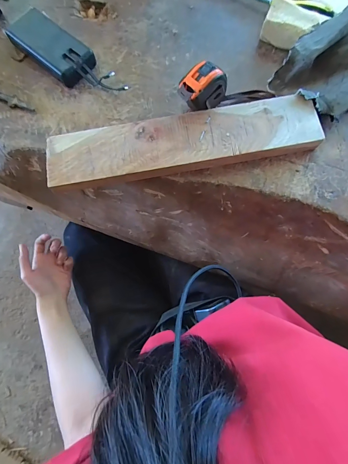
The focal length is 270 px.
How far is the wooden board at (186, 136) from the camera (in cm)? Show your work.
Edges: (45, 166), (319, 119)
Actual span ≈ 40.9 cm
Span in the image = √((319 − 45)² + (166 − 119)²) = 278 px
Depth = focal length × actual span ÷ span in the image = 270 × 40.9 ÷ 278 = 39.7 cm
